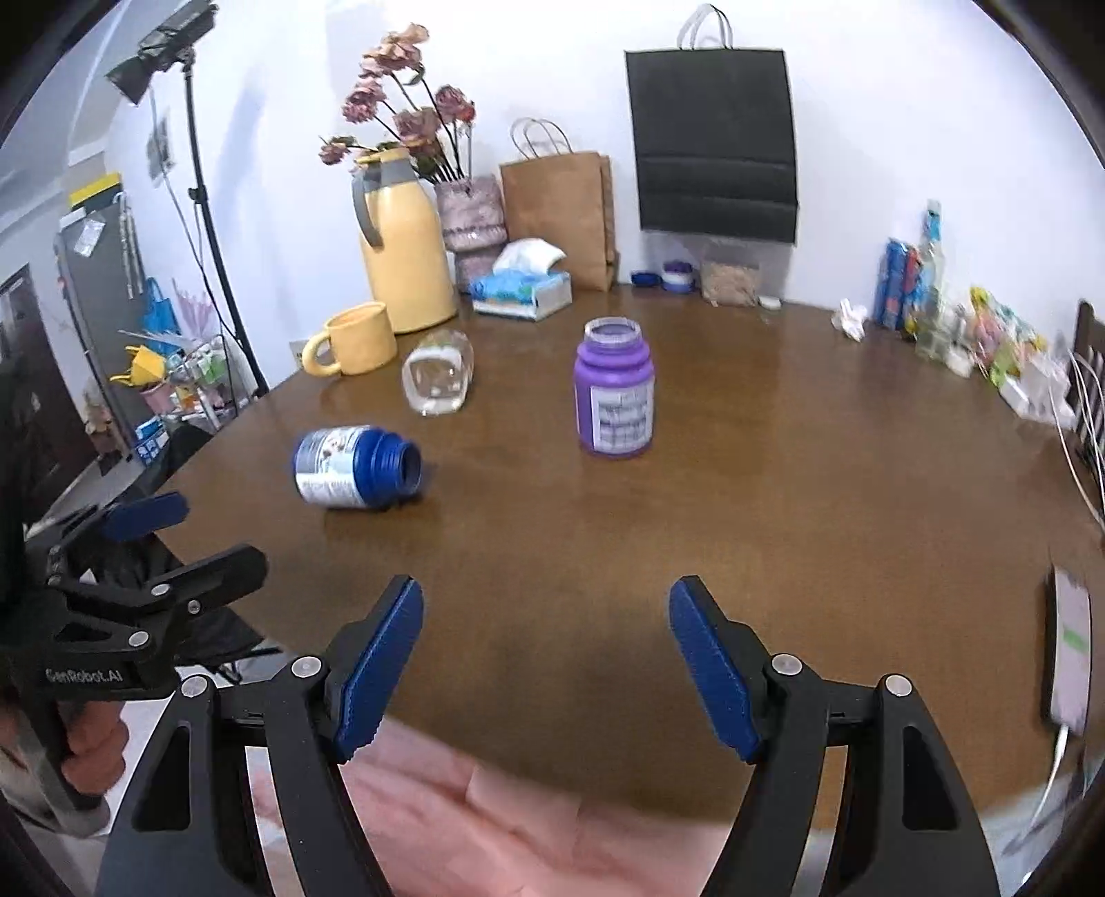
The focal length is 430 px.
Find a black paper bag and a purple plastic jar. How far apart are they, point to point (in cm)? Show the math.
Black paper bag: at (715, 135), depth ~ 43.2 cm
Purple plastic jar: at (613, 390), depth ~ 30.0 cm
Gap across the image ~ 46.3 cm
Depth gap = 43.2 - 30.0 = 13.2 cm
Distance = sqrt(gap across the image**2 + depth gap**2) = sqrt(46.3**2 + 13.2**2) = 48.1 cm
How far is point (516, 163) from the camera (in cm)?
64.0
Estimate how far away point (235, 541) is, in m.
0.304
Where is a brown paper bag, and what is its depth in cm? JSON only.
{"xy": [560, 214], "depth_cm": 66.5}
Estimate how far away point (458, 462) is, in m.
0.358
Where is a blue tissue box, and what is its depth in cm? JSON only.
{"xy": [522, 294], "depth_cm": 59.0}
